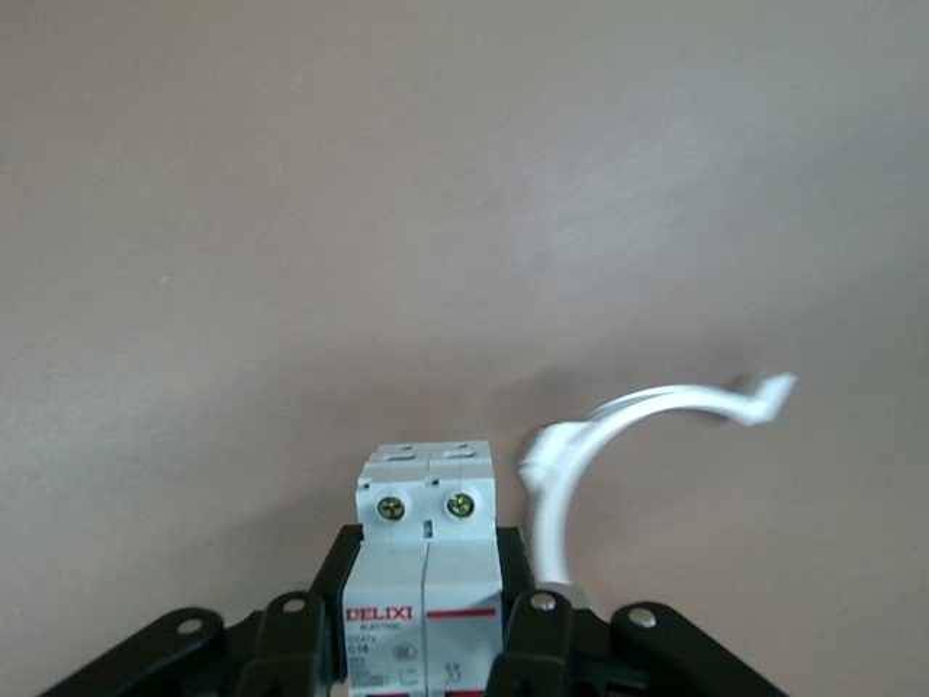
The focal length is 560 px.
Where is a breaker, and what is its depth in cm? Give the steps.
Pixel: (421, 598)
Edge pixels: (352, 569), (500, 569)
Size in the image = 500 - 352 = 148 px
Physical size ≈ 3.5 cm
Distance from the camera = focal length × physical size / size in the image = 560 × 3.5 / 148 = 13.2 cm
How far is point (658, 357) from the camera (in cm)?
23.9
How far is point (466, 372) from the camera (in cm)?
23.9
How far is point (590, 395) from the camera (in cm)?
24.1
